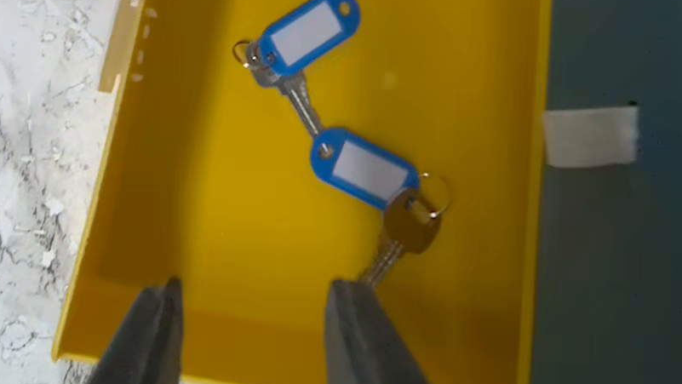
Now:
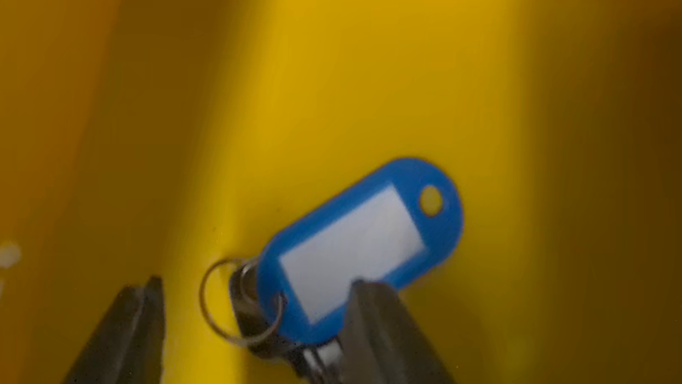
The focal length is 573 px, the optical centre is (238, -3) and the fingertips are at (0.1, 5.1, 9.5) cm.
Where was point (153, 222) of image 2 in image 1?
[203, 23]
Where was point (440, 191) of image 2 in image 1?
[349, 3]
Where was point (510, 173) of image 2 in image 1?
out of view
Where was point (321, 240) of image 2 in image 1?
[290, 28]
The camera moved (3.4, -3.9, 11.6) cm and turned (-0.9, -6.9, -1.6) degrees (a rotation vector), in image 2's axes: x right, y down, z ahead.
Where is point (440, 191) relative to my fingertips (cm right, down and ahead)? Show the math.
Match in image 1: (349, 3)
Lens distortion: small, but non-square pixels can throw off triangulation
Depth ≈ 13.1 cm
Right of the camera ≈ 4.6 cm
Down from the camera ≈ 4.1 cm
Offset = (right, down, depth) - fingertips = (4.6, 4.1, 13.1) - (0.1, 5.1, 9.5) = (4.5, -1.0, 3.6) cm
Between the fingers? no
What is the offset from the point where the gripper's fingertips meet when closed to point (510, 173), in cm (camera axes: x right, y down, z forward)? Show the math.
Match in image 1: out of view, so can't triangulate
Depth ≈ 13.3 cm
Right of the camera ≈ 6.3 cm
Down from the camera ≈ 3.8 cm
Offset = (right, down, depth) - fingertips = (6.3, 3.8, 13.3) - (0.1, 5.1, 9.5) = (6.2, -1.3, 3.8) cm
Between the fingers? no
